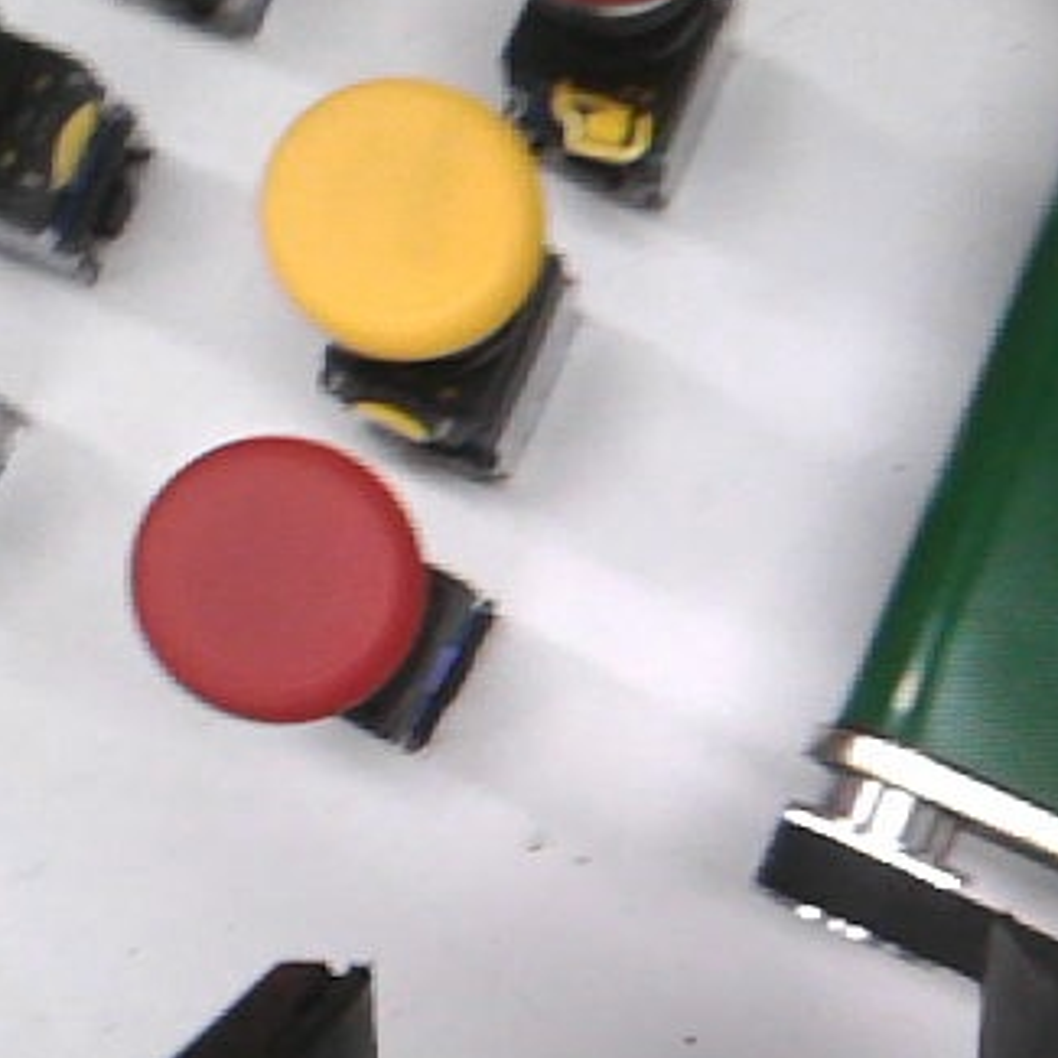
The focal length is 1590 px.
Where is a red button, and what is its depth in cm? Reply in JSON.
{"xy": [281, 581], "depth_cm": 20.8}
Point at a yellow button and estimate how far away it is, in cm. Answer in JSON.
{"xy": [402, 219], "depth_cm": 21.3}
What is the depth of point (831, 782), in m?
0.213
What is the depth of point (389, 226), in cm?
21.3
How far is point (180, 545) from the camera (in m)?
0.208
